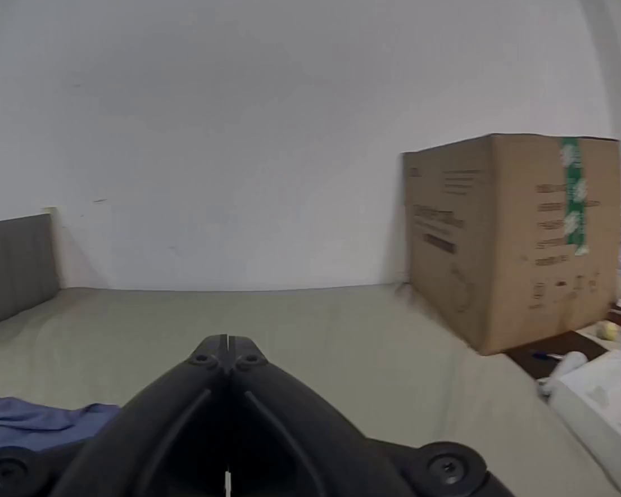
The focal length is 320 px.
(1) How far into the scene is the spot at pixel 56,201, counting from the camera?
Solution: about 112.7 cm
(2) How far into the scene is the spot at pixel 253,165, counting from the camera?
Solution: about 117.6 cm
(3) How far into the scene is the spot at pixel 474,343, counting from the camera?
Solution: about 74.7 cm
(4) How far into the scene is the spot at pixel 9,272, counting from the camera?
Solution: about 81.6 cm
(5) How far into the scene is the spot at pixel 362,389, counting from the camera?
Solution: about 62.1 cm
